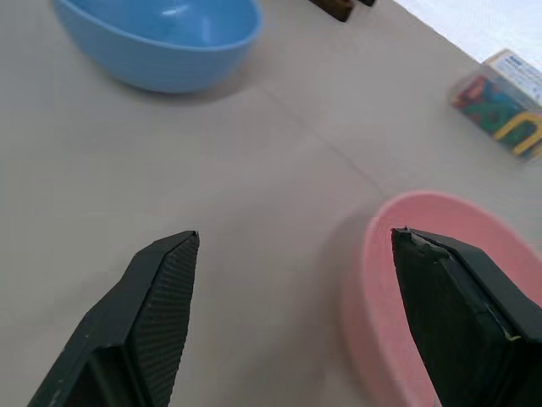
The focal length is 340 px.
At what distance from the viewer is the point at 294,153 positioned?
0.257m

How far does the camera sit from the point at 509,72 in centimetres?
39.2

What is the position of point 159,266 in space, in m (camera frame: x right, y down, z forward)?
(-0.023, 0.014, 0.073)

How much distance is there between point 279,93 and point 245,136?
72 millimetres

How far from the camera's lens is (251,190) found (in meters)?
0.221

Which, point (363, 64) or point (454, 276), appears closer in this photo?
point (454, 276)

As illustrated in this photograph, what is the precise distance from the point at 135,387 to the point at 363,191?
0.750 ft

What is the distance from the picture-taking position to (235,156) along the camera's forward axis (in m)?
0.233

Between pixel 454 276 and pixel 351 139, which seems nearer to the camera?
pixel 454 276

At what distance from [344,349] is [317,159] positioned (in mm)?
141

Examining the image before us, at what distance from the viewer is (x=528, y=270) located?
213mm

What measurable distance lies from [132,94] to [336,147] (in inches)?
6.39

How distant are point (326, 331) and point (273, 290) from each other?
0.036 m

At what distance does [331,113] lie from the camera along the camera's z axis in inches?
12.06

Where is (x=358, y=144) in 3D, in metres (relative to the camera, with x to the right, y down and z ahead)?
(0.082, -0.052, 0.295)

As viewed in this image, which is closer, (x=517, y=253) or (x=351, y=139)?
(x=517, y=253)

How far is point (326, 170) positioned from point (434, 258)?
0.615 feet

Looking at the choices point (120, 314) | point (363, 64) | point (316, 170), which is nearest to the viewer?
point (120, 314)

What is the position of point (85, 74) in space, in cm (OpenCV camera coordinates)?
(-12.3, -8.7, 22.4)

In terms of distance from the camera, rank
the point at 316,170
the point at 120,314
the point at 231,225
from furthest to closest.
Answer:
the point at 316,170 > the point at 231,225 > the point at 120,314

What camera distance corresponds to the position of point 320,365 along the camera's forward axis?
0.552 feet

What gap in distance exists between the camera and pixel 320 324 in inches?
7.16

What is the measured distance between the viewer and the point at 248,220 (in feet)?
0.678
